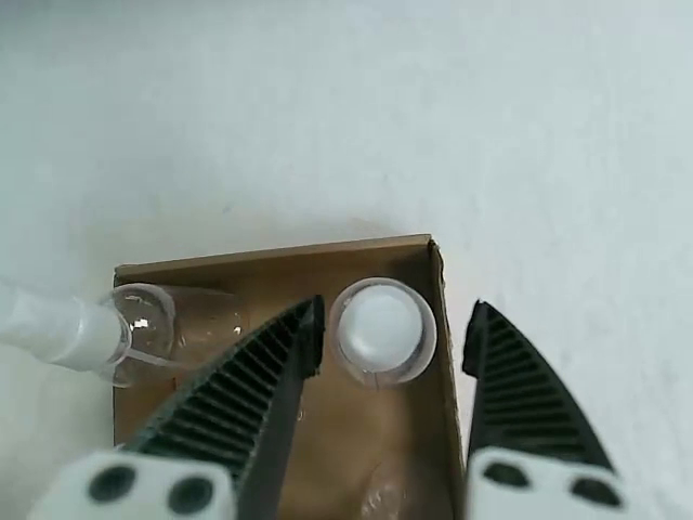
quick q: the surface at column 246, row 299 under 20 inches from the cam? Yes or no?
Yes.
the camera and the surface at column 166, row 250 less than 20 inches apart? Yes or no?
Yes.
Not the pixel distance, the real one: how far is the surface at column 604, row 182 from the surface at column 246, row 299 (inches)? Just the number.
8.1
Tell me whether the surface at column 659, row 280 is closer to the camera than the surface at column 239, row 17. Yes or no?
Yes.
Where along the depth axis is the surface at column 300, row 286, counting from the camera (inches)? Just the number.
10.7
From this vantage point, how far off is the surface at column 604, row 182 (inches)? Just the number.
10.4
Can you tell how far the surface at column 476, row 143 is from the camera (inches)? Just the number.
11.0
